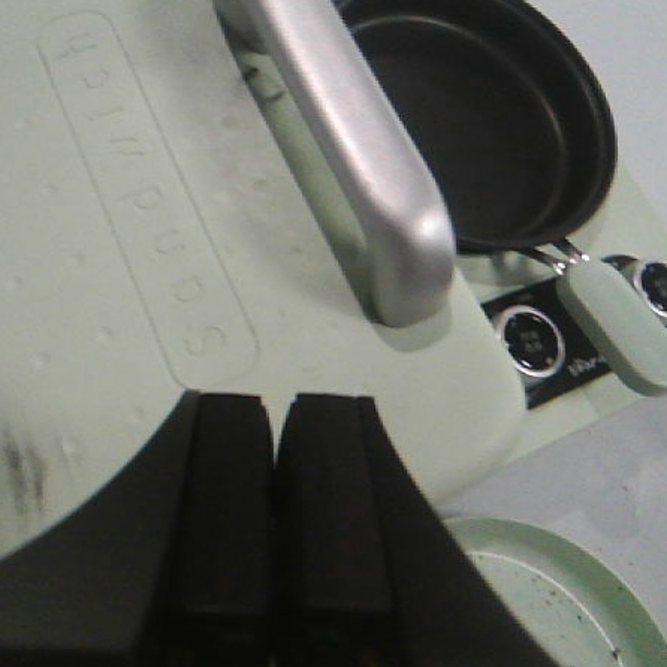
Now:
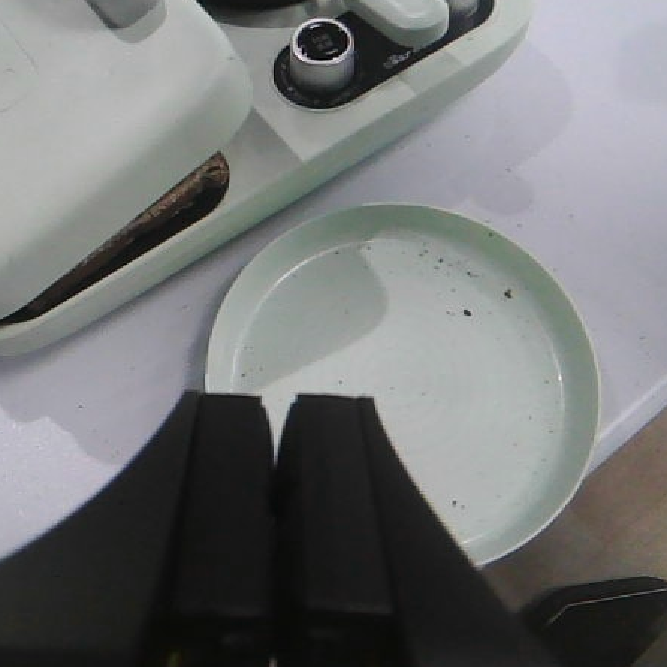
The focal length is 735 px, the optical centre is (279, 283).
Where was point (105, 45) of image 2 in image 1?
[361, 342]
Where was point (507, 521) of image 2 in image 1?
out of view
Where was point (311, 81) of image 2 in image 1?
hidden
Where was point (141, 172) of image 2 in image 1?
hidden
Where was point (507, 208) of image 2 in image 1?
[620, 538]
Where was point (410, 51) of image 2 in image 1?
[597, 361]
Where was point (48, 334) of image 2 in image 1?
hidden
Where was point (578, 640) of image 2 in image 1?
out of view
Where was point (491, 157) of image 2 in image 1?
[608, 466]
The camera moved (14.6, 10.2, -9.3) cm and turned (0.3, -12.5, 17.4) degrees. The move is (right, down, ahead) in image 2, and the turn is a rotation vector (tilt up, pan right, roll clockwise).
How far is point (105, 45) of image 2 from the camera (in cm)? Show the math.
Same point in image 1: (361, 342)
Lens distortion: small
Corrected for the turn = (361, 342) rotated by (-0.3, 12.5, -17.4) degrees = (543, 295)
Disparity in x = 543 − 105 = 438 px
Pixels from centre = 543 − 279 = 264 px
Depth = (focal length × move right − pixels from centre × move ahead) / disparity = (735 × 14.6 − 264 × (-9.3)) / 438 = (10731 − (-2455.2)) / 438 = 13186.2 / 438 = 30.1 cm
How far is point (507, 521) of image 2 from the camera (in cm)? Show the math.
Same point in image 1: out of view, so can't triangulate
Depth by eye ≈ 33.0 cm
